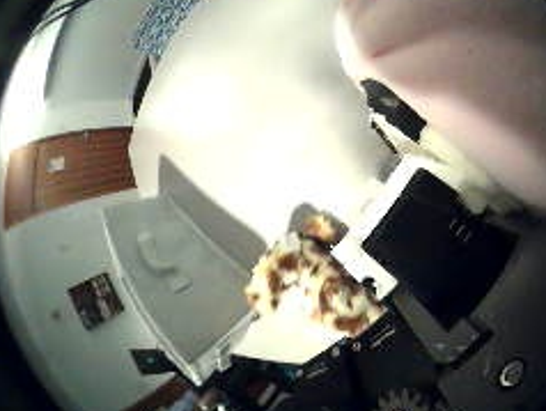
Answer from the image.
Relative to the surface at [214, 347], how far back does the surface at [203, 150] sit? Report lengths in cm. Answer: The surface at [203, 150] is farther by 10.1 centimeters.
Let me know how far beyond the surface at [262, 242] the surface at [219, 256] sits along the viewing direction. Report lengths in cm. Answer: The gap is 4.3 centimeters.
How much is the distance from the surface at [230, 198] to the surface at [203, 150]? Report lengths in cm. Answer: Somewhere around 9.8 centimeters.
